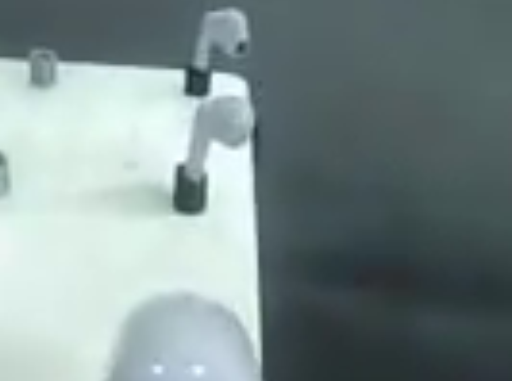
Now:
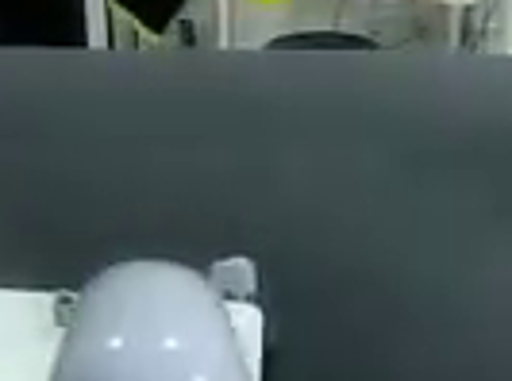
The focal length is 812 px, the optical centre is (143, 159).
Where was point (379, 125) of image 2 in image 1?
out of view
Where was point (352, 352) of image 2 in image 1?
[343, 126]
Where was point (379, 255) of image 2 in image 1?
[362, 58]
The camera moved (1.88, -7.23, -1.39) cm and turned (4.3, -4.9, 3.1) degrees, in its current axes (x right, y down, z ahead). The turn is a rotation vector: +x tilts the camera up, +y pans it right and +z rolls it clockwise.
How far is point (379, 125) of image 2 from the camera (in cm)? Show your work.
In image 1: out of view, so can't triangulate
Depth by eye ≈ 51.5 cm
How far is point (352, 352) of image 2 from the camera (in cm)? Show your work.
In image 1: (343, 126)
Lens distortion: too large to triangulate
Depth by eye ≈ 31.1 cm
